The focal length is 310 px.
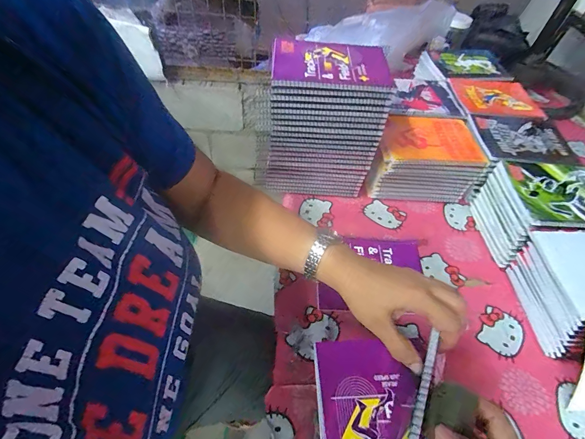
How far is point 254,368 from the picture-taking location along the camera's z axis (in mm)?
538

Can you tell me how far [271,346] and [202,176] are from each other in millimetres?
342

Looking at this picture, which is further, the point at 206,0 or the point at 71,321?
the point at 206,0

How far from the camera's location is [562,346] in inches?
18.74

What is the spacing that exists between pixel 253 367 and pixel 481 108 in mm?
775

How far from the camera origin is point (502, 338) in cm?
52.3

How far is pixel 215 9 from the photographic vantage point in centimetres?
111.6

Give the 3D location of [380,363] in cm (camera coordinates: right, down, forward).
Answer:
(11.6, 18.8, 41.1)

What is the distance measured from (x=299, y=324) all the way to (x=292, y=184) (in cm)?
29.1

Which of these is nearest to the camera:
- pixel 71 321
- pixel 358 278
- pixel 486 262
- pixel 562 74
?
pixel 71 321

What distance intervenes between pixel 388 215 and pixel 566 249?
29.1cm

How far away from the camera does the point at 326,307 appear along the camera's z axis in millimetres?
534

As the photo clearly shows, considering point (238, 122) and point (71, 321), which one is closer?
point (71, 321)

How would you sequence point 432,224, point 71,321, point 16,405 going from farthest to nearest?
point 432,224
point 71,321
point 16,405

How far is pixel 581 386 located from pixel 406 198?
411mm

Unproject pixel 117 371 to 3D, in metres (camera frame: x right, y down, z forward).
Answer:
(-0.118, 0.102, 0.213)

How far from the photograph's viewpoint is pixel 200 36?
1196mm

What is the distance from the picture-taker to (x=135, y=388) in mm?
221

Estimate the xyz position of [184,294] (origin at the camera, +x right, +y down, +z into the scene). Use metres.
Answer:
(-0.098, 0.068, 0.284)

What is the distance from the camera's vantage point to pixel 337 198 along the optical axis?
2.235ft

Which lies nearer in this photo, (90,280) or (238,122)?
(90,280)

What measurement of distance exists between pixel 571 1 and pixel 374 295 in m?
1.464

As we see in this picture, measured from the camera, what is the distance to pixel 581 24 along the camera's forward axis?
40.02 inches
